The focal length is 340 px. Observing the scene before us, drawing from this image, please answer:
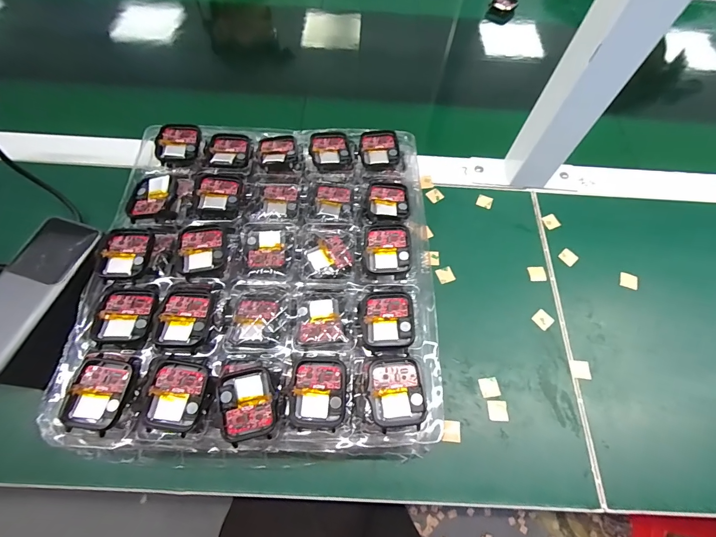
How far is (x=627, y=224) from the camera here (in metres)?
0.37

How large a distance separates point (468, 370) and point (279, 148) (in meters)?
0.27

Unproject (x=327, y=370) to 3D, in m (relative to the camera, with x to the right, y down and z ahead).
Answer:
(-0.021, 0.070, 0.235)

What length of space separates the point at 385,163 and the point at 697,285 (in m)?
0.34

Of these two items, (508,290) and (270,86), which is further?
(270,86)

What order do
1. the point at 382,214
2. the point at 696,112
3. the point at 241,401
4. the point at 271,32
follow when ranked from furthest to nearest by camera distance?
the point at 271,32
the point at 696,112
the point at 382,214
the point at 241,401

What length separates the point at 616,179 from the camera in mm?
395

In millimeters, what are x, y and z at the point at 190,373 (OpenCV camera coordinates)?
(-114, 72, 234)

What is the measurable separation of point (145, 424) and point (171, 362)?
4.0 centimetres

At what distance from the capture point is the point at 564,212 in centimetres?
37.3

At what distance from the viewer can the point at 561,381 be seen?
11.63 inches

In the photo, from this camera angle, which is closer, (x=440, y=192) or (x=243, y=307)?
(x=243, y=307)

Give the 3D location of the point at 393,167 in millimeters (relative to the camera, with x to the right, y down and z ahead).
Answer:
(34, -95, 324)

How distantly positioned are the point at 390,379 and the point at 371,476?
0.294 ft

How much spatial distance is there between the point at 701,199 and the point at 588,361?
25.3cm

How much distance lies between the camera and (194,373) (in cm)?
23.5

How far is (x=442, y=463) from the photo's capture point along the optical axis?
26.8 centimetres

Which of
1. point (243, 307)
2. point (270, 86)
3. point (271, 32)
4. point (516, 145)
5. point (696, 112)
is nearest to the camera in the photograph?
point (243, 307)

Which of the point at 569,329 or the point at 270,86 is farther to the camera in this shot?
the point at 270,86

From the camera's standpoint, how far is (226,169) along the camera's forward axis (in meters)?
0.32

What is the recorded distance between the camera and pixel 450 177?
38.8cm

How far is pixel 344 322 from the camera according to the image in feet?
0.85

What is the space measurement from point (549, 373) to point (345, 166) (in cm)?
25.8
